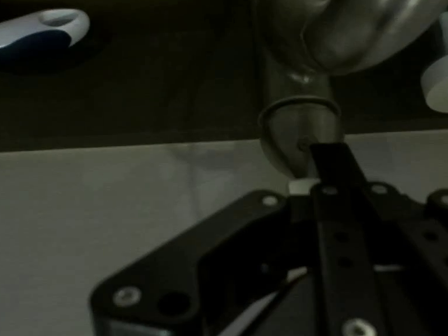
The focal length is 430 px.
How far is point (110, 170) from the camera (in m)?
0.354
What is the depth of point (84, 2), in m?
0.346
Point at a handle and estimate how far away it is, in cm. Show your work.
Position in the image: (43, 32)
Endpoints: (1, 22), (4, 60)
Size in the image = √((4 − 1)² + (60 − 22)²) = 38 px
True size ≈ 2.7 cm
Distance = focal length × true size / size in the image = 430 × 2.7 / 38 = 30.6 cm
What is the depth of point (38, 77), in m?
0.366
